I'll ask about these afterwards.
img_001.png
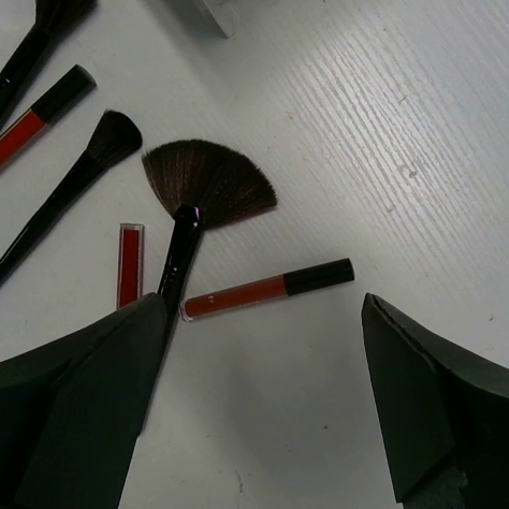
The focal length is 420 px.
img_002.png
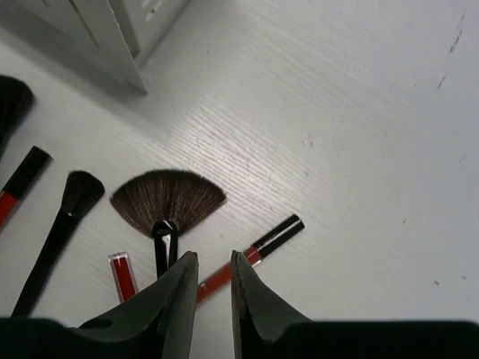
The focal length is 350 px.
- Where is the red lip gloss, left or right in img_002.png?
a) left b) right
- a
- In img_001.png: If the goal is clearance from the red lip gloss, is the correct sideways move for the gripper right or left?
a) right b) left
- a
